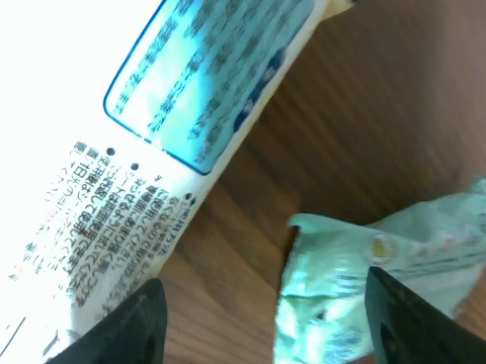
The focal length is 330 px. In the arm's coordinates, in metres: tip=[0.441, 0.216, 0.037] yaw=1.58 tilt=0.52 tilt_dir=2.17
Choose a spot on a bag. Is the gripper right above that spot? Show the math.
Bag: at (88, 133)
Spot straight below the gripper: (211, 252)
Gap right in the picture ≈ -0.041 m
Gap up in the picture ≈ 0.048 m
Picture right, in the arm's axes = (cos(yaw), sin(yaw)) = (cos(1.58), sin(1.58)) = (-0.009, 1.000)
Picture up, in the arm's axes = (-sin(yaw), cos(yaw)) = (-1.000, -0.009)
Move = gap right * picture right + gap up * picture up = -0.041 * (-0.009, 1.000) + 0.048 * (-1.000, -0.009) = (-0.048, -0.041) m
Goal = tip + move = (0.441, 0.216) + (-0.048, -0.041) = (0.393, 0.175) m
Length of the move = sqrt((-0.048)^2 + (-0.041)^2) = 0.063 m
Lined up (within 0.02 m)? 0.063 >= 0.02, so no
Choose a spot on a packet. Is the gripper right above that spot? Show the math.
Packet: at (391, 254)
Spot straight below the gripper: (211, 252)
Gap right in the picture ≈ 0.071 m
Gap up in the picture ≈ -0.003 m
Picture right, in the arm's axes = (cos(yaw), sin(yaw)) = (cos(1.58), sin(1.58)) = (-0.009, 1.000)
Picture up, in the arm's axes = (-sin(yaw), cos(yaw)) = (-1.000, -0.009)
Move = gap right * picture right + gap up * picture up = 0.071 * (-0.009, 1.000) + (-0.003) * (-1.000, -0.009) = (0.002, 0.071) m
Goal = tip + move = (0.441, 0.216) + (0.002, 0.071) = (0.443, 0.287) m
Length of the move = sqrt(0.002^2 + 0.071^2) = 0.071 m
Lined up (within 0.02 m)? 0.071 >= 0.02, so no
